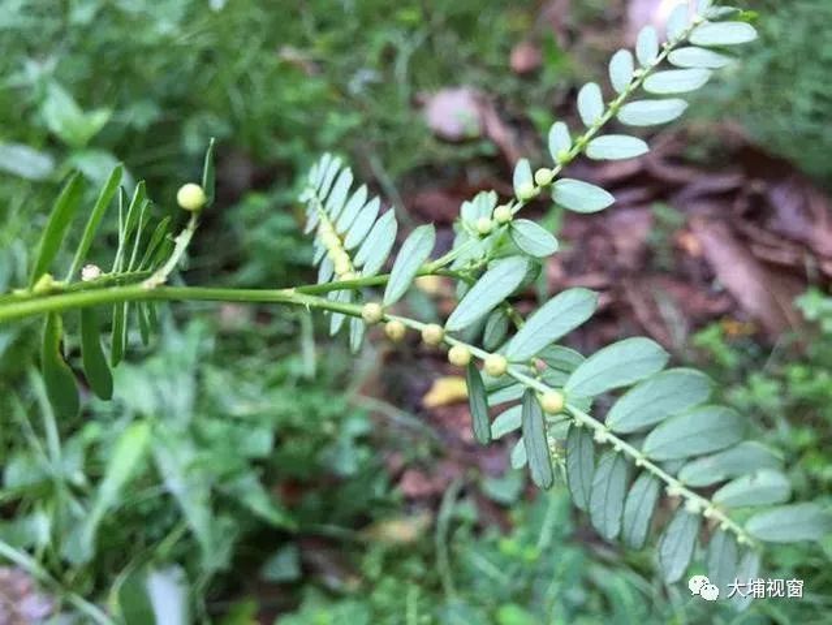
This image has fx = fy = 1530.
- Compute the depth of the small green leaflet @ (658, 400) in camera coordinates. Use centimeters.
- 18.4 centimeters
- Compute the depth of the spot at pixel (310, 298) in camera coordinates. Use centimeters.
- 19.6 centimeters
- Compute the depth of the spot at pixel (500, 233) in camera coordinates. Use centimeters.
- 21.5 centimeters
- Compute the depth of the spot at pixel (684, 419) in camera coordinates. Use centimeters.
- 18.4 centimeters
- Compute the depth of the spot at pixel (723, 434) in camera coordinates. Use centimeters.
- 18.0 centimeters
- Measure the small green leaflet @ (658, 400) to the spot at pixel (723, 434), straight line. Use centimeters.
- 0.9 centimeters
